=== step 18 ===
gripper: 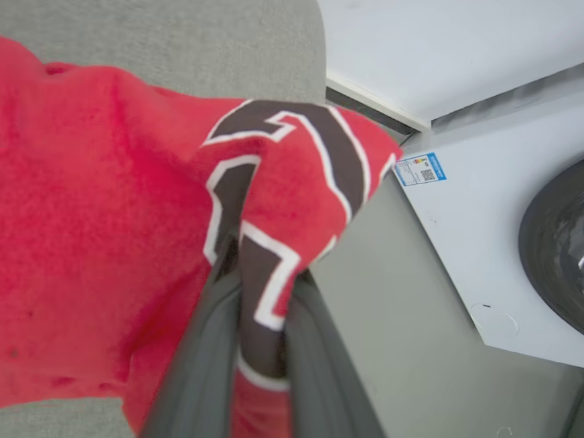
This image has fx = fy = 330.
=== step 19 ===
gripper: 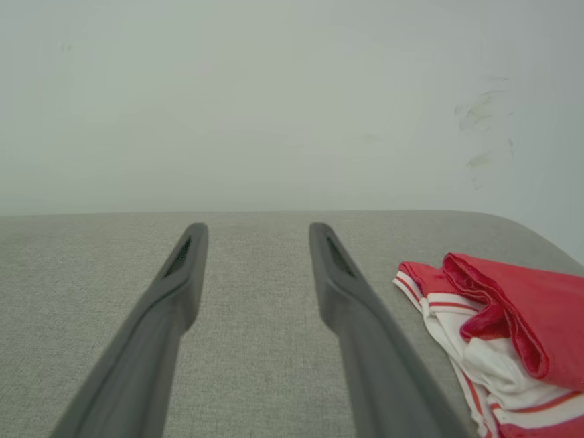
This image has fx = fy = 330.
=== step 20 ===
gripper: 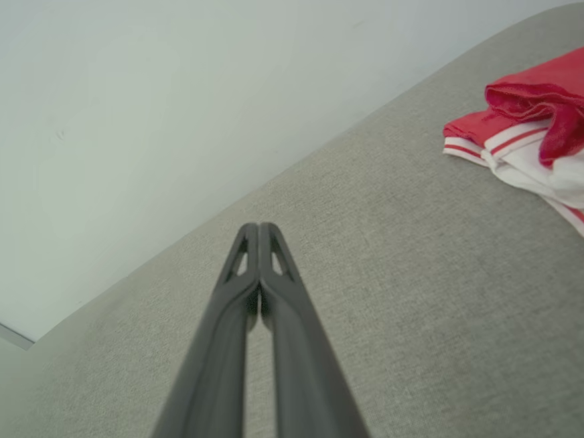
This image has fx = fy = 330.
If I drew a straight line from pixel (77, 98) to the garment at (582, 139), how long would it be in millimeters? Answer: 687
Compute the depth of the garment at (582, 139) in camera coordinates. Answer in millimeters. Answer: 200
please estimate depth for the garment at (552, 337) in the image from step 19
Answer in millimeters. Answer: 224
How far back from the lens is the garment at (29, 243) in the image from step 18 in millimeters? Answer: 124
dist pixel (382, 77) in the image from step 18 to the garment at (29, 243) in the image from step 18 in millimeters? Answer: 688
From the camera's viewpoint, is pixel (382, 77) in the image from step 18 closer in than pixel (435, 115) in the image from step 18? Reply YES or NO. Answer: YES
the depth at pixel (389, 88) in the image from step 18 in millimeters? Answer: 704
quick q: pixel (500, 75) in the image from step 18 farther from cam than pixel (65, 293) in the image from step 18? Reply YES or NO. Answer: YES
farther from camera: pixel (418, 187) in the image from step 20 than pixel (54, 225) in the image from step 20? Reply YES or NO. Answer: NO
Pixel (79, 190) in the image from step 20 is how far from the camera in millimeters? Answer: 658
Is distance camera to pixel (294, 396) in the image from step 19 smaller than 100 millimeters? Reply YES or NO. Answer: NO
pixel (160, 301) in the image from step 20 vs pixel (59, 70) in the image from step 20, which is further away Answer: pixel (59, 70) in the image from step 20
